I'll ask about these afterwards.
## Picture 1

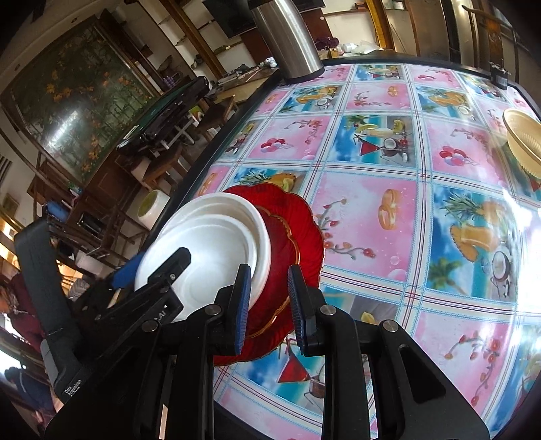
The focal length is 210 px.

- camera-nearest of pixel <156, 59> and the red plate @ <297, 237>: The red plate @ <297, 237>.
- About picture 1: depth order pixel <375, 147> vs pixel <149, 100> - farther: Pixel <149, 100>.
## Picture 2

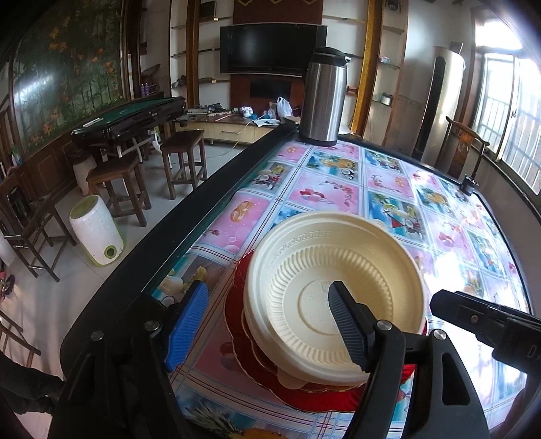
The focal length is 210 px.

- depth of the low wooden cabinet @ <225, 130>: 218.8 cm.
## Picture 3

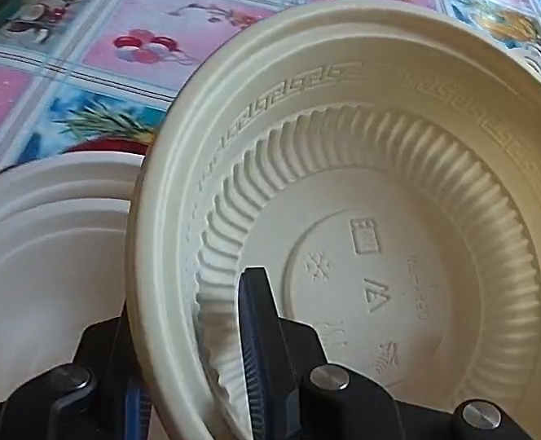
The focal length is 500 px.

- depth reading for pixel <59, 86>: 29.8 cm.
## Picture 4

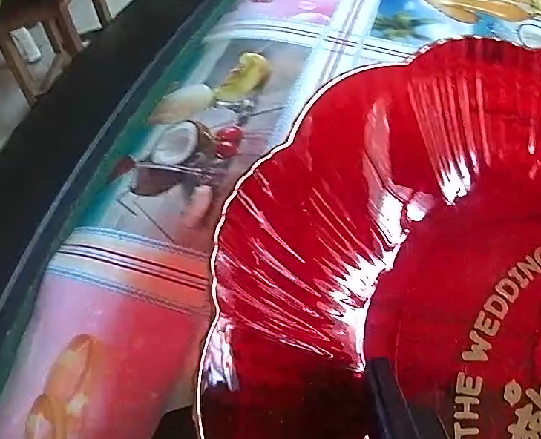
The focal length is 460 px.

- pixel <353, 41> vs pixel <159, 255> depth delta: 6.5 cm.
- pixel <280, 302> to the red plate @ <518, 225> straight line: 9.1 cm.
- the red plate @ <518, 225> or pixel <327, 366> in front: Pixel <327, 366>.
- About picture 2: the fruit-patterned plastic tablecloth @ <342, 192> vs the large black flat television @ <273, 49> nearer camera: The fruit-patterned plastic tablecloth.
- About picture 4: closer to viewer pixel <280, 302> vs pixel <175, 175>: Pixel <280, 302>.
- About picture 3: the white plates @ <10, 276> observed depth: 17.1 cm.
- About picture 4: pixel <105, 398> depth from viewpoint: 12.5 cm.
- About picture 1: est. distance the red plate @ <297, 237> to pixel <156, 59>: 382.1 cm.
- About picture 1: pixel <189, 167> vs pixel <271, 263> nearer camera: Pixel <271, 263>.
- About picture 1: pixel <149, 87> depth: 236.4 cm.
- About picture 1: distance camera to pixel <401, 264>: 16.8 cm.
